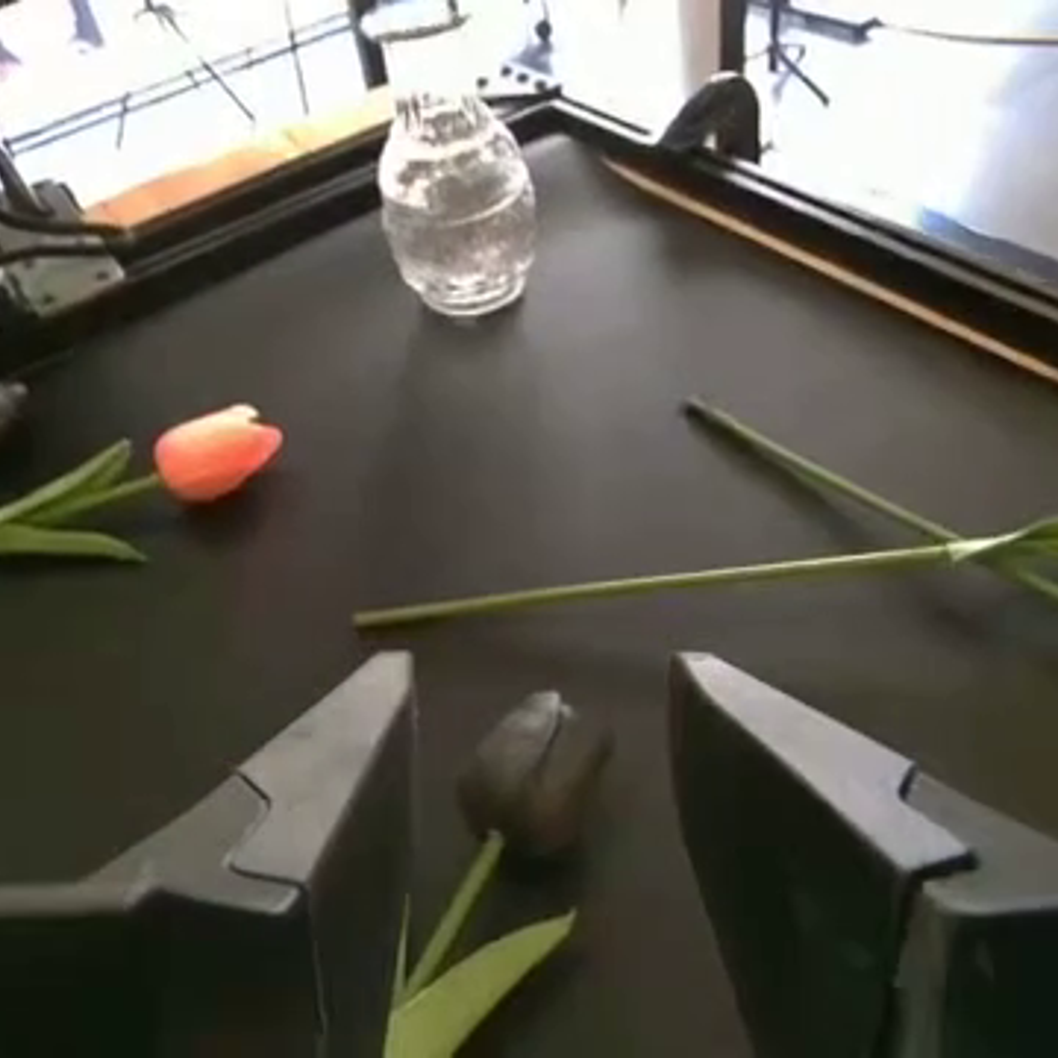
Gust hitting the pink tulip at <213, 451> on its centre-facing side: would it move right or left in the photo?
Left
On the horizontal interval spanning the centers of the pink tulip at <213, 451> and the dark tulip at <527, 783>, which end, right or left, is the dark tulip at <527, 783> at?
Right
Which is safer from a crop that removes the bottom part of the photo, the pink tulip at <213, 451> or the dark tulip at <527, 783>?
The pink tulip
